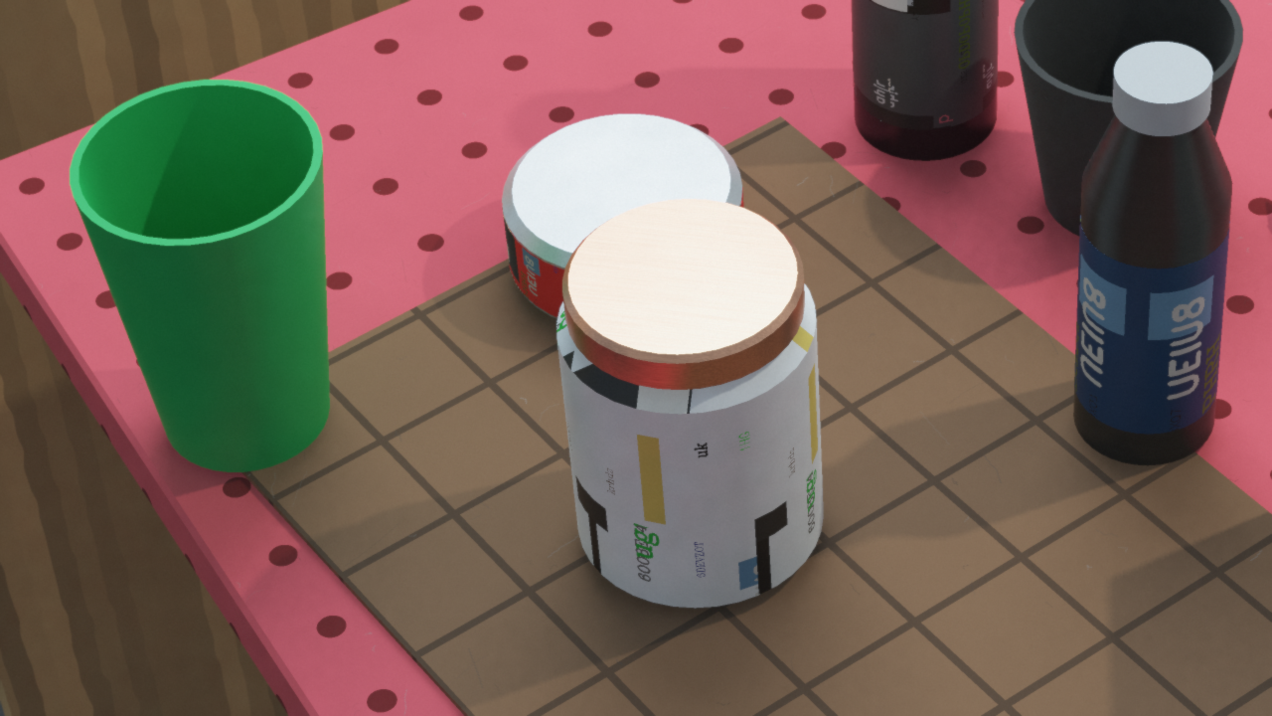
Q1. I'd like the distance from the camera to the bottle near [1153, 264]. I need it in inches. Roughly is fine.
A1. 42

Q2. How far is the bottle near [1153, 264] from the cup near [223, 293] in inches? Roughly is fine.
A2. 12

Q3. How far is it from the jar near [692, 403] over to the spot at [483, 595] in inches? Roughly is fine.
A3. 5

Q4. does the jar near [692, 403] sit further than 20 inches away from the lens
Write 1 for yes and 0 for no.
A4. 1

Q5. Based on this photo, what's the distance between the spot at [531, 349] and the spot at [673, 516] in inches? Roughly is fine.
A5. 6

